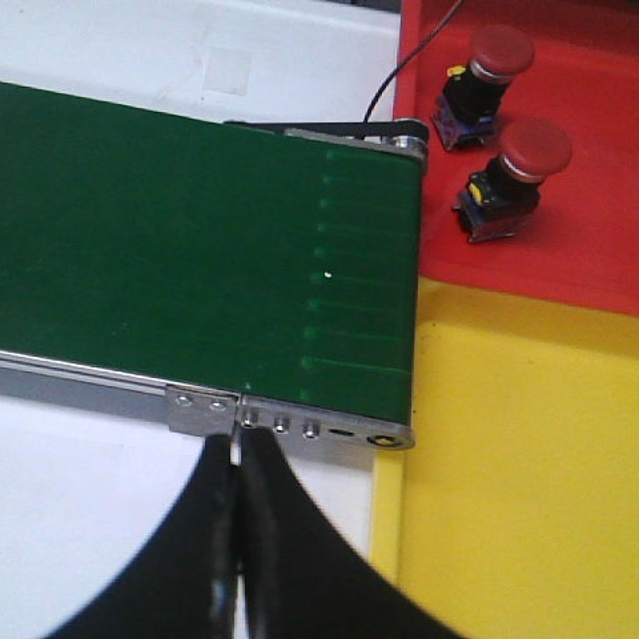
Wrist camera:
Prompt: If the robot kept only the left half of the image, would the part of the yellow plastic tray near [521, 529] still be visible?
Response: no

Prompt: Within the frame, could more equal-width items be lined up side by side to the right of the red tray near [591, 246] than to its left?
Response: no

